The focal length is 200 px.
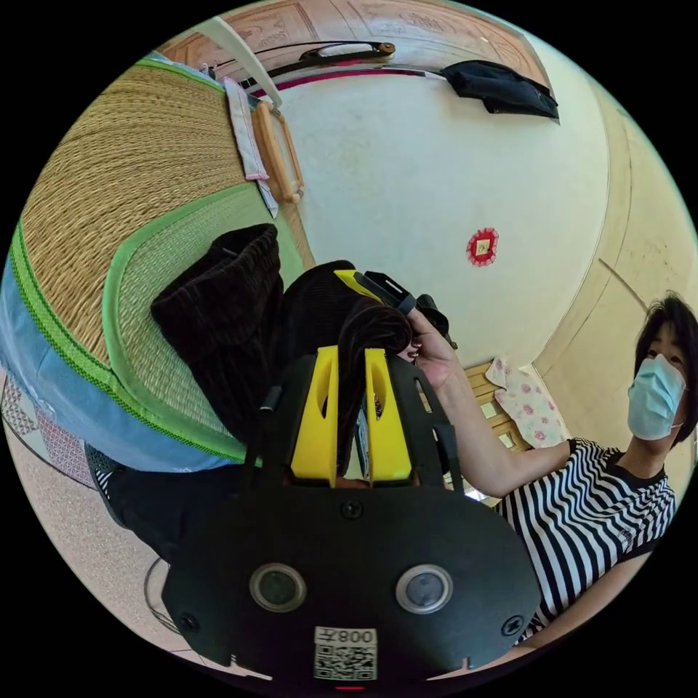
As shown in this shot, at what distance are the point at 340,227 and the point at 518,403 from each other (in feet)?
7.610

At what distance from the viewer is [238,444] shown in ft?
0.633

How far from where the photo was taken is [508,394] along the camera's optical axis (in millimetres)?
1824

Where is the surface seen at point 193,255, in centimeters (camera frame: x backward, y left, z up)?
(-17.7, 18.1, 11.5)

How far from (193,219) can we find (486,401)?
2483mm

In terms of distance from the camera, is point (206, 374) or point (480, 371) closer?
point (206, 374)

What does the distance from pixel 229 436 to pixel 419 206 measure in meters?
1.170

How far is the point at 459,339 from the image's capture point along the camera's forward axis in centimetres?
173.1

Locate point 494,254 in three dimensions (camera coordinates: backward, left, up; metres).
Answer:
(-1.050, -0.939, 0.666)

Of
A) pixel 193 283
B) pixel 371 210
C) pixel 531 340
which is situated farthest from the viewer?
pixel 531 340

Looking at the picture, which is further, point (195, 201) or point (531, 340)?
point (531, 340)

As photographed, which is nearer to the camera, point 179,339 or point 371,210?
point 179,339

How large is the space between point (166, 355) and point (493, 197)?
1.424m

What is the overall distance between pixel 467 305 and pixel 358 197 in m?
1.125

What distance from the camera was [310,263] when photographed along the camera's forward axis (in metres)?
0.920

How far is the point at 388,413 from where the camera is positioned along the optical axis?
0.269 feet

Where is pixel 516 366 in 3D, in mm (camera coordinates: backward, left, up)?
(-2197, -2192, -129)

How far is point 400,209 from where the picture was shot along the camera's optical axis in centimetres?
85.6

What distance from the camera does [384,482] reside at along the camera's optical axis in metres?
0.061

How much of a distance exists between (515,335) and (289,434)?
2.415m

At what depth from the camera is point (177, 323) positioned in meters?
0.128

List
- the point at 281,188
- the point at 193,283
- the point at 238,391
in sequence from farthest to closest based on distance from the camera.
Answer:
the point at 281,188 > the point at 238,391 > the point at 193,283

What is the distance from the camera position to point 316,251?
1.032m
